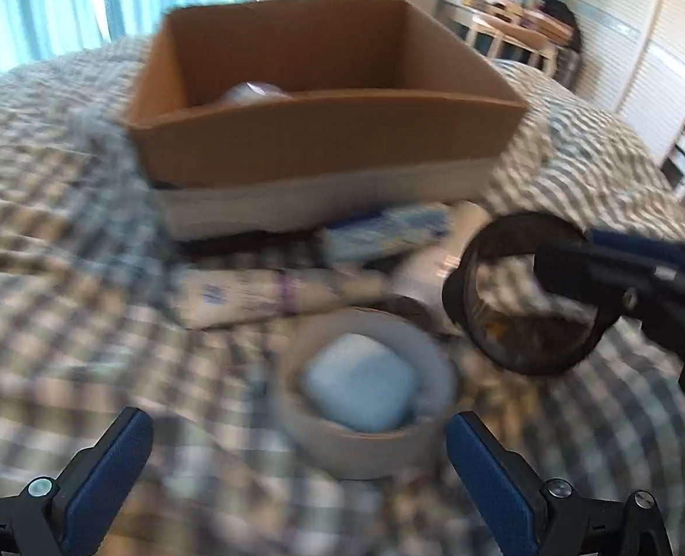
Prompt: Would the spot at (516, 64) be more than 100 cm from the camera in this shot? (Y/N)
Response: N

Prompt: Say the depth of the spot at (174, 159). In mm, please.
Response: 140 mm

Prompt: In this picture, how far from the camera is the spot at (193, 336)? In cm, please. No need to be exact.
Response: 17 cm

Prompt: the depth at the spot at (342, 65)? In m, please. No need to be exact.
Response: 0.31 m

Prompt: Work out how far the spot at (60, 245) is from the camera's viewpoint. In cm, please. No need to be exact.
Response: 16 cm

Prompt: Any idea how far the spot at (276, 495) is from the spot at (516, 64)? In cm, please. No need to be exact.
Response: 82 cm

